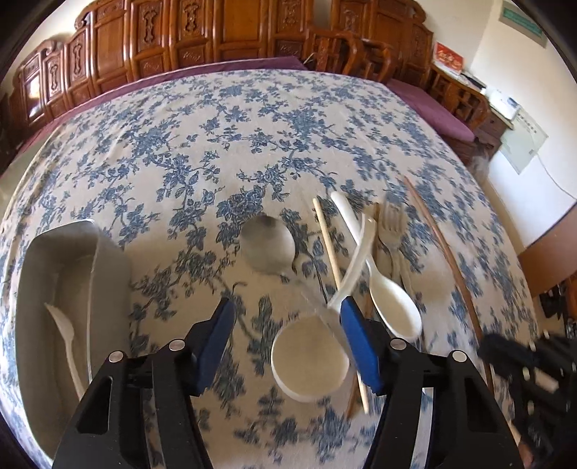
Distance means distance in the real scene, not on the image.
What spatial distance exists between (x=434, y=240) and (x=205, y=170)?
0.271 m

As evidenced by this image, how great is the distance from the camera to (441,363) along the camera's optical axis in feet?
0.202

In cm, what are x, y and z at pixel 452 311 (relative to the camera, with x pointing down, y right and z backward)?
(6.7, 16.7, -17.4)

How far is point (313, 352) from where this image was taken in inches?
5.33

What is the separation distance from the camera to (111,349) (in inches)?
4.02

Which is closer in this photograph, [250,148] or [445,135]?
[250,148]

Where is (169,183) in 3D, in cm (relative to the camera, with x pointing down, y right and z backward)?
(-6.8, -13.0, -21.2)

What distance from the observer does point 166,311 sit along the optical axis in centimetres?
15.1

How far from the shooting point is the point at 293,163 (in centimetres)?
24.3

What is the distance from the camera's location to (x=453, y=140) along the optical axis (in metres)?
0.713

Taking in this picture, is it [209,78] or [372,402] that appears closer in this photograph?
[372,402]

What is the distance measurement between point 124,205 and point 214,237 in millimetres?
122

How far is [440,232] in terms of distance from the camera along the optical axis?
221 mm

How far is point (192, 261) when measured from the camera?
6.82 inches

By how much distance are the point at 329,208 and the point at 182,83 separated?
0.463 meters

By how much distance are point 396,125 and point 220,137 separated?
0.321 metres

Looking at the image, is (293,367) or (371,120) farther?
(371,120)

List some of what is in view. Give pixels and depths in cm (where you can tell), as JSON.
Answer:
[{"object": "metal tray", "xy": [40, 289]}, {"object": "round white spoon", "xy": [310, 361], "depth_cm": 13.1}, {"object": "white fork", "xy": [65, 336]}]
